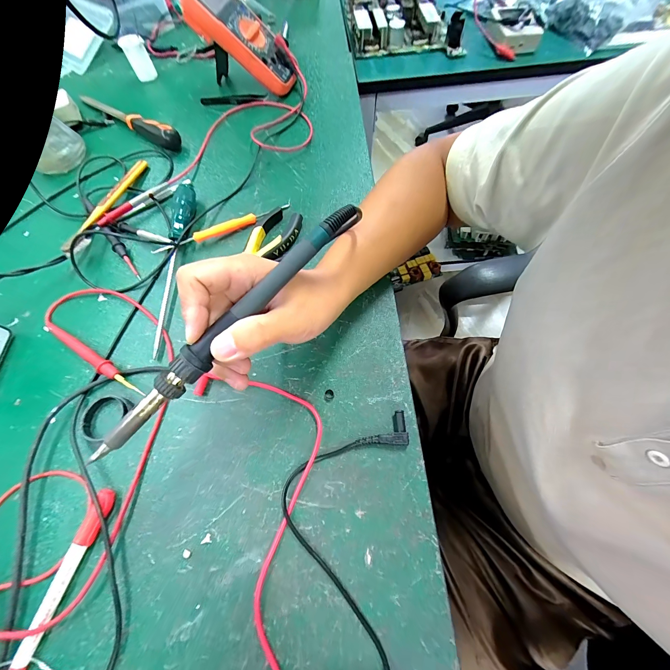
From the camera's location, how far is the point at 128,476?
26.6 cm

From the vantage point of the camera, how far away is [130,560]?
23.8 cm

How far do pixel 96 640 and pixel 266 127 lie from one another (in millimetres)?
607

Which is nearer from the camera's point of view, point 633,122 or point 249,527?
point 633,122

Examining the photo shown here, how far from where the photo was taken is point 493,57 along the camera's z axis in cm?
50.8

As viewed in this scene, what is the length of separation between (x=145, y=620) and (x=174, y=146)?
551 millimetres

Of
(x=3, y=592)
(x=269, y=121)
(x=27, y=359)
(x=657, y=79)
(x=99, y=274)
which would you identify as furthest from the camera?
(x=269, y=121)

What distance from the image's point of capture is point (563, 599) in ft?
1.154

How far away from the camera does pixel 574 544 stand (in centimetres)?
24.7

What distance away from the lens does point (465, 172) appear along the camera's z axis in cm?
28.9

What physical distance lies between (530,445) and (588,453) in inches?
1.70

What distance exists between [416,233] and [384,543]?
11.24 inches

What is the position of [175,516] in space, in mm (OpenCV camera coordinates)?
(-135, 154, 250)

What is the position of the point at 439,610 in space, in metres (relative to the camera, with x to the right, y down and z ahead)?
(0.076, 0.200, 0.214)

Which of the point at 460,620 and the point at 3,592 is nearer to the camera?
the point at 3,592

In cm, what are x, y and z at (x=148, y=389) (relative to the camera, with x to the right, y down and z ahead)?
(-19.2, 5.7, 30.3)

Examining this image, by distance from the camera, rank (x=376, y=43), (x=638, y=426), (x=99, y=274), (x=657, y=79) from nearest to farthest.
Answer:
(x=657, y=79) < (x=638, y=426) < (x=99, y=274) < (x=376, y=43)

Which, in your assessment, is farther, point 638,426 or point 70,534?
point 70,534

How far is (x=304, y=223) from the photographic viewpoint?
37.8 cm

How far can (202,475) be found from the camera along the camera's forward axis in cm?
26.3

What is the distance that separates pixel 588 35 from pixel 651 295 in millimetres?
621

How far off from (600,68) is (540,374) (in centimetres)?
22.8

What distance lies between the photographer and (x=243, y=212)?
15.32 inches
